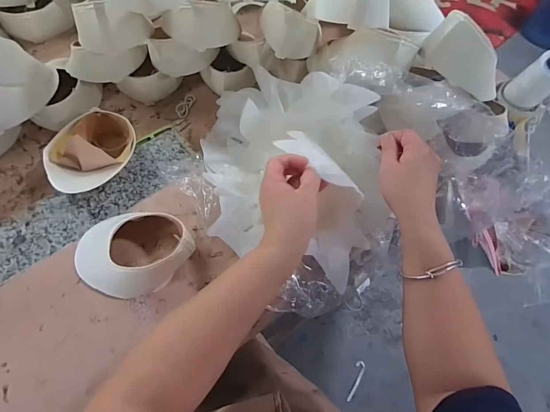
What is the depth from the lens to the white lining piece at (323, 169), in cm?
41.7
